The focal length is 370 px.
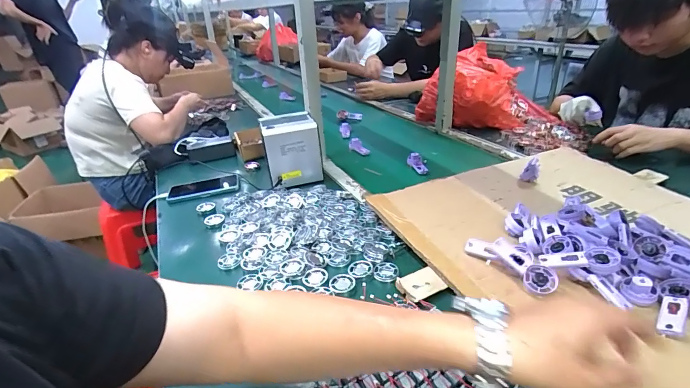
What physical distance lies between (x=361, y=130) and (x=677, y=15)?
0.858 m

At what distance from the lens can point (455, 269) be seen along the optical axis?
542mm

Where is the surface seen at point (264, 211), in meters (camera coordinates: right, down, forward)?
(-0.164, 0.037, 0.750)

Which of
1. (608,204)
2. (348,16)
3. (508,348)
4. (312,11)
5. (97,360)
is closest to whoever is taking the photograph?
(97,360)

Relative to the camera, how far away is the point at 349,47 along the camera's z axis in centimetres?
247.0

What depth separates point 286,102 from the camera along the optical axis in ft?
6.238

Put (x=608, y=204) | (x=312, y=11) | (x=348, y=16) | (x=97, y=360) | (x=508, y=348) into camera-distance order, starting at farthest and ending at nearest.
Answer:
(x=348, y=16) > (x=312, y=11) > (x=608, y=204) > (x=508, y=348) > (x=97, y=360)

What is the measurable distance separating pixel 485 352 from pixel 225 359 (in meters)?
0.227

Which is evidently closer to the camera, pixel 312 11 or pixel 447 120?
pixel 312 11

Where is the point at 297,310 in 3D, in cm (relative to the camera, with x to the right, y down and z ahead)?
(-4.6, 11.2, 35.3)

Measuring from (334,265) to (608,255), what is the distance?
15.19 inches

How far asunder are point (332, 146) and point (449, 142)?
386 mm

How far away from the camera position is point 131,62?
4.457 ft

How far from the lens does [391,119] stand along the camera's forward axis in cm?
144.3

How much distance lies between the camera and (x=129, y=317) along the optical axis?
0.939ft

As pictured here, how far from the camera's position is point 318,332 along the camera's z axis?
34.0cm

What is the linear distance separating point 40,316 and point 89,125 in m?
1.313

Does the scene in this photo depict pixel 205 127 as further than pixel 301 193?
Yes

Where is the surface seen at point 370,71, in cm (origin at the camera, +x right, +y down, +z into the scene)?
(12.0, -58.1, 174.5)

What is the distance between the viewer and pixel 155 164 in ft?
3.450

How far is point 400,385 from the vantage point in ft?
1.296

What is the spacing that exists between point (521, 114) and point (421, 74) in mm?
805

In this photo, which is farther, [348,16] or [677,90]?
[348,16]
